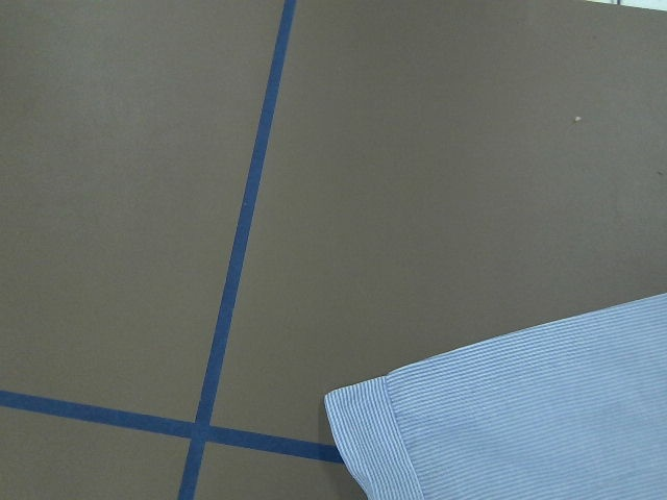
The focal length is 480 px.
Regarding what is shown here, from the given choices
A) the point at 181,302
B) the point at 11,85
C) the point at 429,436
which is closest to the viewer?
the point at 429,436

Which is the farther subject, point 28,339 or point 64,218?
point 64,218

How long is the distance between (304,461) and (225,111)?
272mm

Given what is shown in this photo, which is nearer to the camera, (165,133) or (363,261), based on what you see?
(363,261)

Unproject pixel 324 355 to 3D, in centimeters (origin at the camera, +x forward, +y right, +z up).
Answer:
(33.9, -0.7, -7.2)

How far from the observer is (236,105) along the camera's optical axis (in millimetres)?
396

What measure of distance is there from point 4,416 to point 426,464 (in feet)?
0.934

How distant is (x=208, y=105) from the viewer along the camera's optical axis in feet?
1.299

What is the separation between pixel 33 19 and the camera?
0.420 m

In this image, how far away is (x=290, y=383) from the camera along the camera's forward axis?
0.334 metres

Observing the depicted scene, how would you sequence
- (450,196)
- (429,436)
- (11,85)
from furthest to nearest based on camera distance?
(11,85) > (450,196) > (429,436)

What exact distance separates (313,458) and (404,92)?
29.0 cm

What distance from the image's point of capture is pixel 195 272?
356 millimetres

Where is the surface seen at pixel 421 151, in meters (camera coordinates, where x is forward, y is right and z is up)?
(0.386, 0.070, 0.081)

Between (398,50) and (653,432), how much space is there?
0.346 meters

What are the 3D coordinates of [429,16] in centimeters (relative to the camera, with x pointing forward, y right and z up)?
(42.3, 8.4, 20.7)

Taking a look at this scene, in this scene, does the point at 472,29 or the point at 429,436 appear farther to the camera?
the point at 472,29

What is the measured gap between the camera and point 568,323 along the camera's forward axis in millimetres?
346

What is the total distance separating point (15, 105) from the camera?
39.5 centimetres

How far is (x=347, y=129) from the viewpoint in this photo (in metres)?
0.391

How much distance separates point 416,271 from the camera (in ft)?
1.173

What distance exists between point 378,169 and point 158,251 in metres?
0.179

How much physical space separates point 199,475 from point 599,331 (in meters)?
0.292
